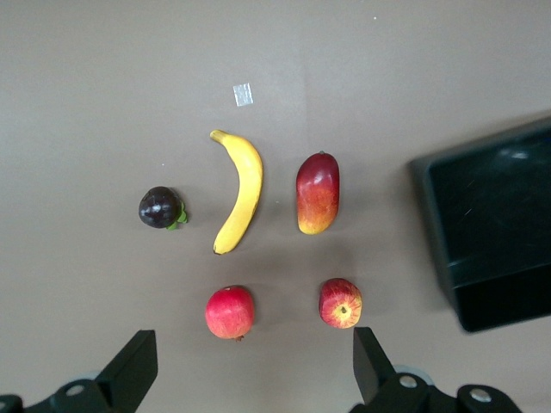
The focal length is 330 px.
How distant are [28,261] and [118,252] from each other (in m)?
0.156

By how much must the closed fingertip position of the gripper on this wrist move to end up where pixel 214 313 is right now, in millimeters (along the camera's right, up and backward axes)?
(-85, -94, -338)

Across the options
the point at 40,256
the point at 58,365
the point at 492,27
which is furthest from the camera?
the point at 58,365

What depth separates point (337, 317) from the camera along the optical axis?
1.630 feet

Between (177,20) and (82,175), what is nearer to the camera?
(177,20)

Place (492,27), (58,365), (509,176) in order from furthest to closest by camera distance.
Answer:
(58,365) → (509,176) → (492,27)

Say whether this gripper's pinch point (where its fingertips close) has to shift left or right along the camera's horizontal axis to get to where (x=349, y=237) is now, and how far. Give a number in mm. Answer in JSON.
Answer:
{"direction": "right", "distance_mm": 124}

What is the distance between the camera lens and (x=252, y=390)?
0.604 metres

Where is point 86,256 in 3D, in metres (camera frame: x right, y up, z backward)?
(-0.320, -0.078, -0.553)

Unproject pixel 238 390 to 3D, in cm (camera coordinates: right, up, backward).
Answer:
(-7.3, -32.9, -60.5)

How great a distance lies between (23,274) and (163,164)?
31.4cm

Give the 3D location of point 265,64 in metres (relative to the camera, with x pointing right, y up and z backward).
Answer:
(-0.018, 0.211, -0.483)

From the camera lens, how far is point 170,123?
503 millimetres

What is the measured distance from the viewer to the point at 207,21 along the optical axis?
0.472 m

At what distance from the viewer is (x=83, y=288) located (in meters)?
0.566

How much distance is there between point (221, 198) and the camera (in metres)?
0.527

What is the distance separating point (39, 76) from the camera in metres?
0.492

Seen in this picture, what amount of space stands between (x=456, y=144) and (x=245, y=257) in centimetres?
37.2

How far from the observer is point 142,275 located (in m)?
0.558

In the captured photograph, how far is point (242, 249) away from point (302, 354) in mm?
218

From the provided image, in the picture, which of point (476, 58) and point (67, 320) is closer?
point (476, 58)

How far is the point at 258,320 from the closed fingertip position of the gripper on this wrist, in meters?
0.428

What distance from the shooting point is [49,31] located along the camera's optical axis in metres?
0.478

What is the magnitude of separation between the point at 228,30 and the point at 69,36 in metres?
0.232

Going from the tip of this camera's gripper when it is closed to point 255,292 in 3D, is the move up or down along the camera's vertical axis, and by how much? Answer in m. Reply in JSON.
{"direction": "down", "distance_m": 0.075}

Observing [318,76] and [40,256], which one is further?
[40,256]

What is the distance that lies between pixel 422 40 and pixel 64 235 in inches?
24.84
